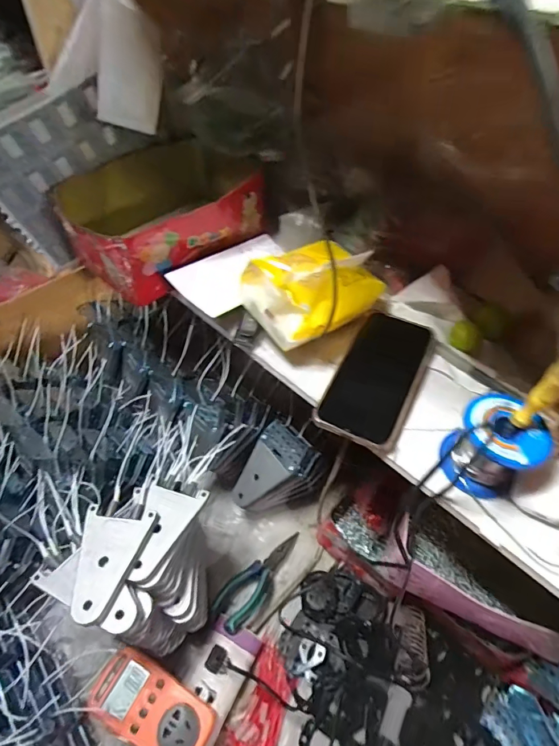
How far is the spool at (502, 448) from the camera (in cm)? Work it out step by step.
Edges: (522, 401), (455, 485)
True size ≈ 8.7 cm
Size in pixels = √((522 − 455)² + (485 − 401)²) = 107 px
Focal length ≈ 410 px
Distance from the camera = focal length × true size / size in pixels = 410 × 8.7 / 107 = 33.3 cm
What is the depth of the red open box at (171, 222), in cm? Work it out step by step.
Edges: (75, 254), (262, 171)
True size ≈ 25.5 cm
Size in pixels = √((262 − 75)² + (254 − 171)²) = 205 px
Distance from the camera = focal length × true size / size in pixels = 410 × 25.5 / 205 = 51.0 cm
